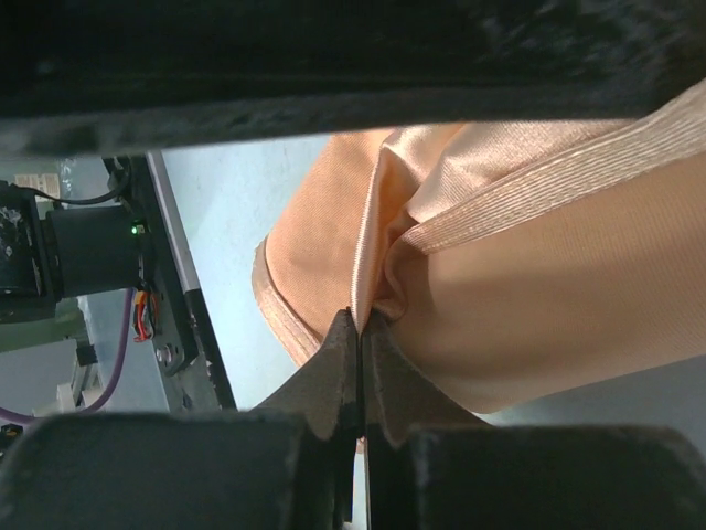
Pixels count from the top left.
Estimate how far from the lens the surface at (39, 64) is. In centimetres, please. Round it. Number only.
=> 4
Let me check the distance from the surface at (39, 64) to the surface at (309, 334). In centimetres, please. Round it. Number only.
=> 12
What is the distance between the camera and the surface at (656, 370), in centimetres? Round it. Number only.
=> 9
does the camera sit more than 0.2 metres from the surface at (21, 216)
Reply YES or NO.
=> YES
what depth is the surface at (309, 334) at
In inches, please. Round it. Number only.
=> 6
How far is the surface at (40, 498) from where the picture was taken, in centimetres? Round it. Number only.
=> 3
